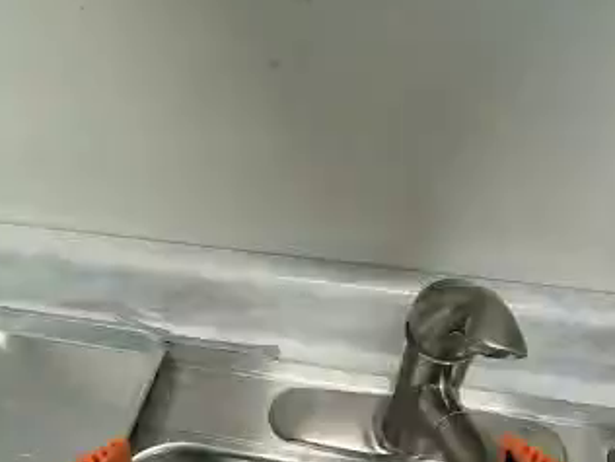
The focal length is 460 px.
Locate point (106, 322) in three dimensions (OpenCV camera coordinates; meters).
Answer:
(-0.211, 0.096, 0.476)

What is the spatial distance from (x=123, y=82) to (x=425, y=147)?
20.6 cm

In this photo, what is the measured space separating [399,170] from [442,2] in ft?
0.342

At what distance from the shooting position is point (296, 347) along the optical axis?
46.1cm

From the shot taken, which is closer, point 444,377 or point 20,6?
point 444,377

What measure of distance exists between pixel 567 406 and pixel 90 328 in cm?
47.9

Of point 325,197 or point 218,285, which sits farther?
point 218,285

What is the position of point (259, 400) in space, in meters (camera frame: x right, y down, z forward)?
(-0.047, 0.163, 0.425)

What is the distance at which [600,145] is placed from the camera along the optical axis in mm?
300

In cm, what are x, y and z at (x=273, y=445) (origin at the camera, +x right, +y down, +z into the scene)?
(-3.2, 19.4, 39.2)

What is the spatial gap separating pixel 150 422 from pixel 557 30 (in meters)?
0.422

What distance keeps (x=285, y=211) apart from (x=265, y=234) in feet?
0.117

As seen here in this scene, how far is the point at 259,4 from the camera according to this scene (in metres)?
0.289

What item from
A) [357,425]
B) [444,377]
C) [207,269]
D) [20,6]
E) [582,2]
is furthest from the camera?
[207,269]

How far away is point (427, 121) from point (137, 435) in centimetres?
35.9

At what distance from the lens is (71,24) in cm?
32.1

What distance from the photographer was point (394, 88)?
1.001ft

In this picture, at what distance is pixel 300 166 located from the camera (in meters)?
0.359

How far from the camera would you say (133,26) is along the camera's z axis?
31.3 centimetres

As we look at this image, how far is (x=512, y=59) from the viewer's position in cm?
27.9

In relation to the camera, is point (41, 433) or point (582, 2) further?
point (41, 433)

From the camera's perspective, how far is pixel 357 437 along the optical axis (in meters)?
0.386

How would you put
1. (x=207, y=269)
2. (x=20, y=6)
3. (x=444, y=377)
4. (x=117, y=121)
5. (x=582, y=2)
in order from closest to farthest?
(x=582, y=2), (x=444, y=377), (x=20, y=6), (x=117, y=121), (x=207, y=269)
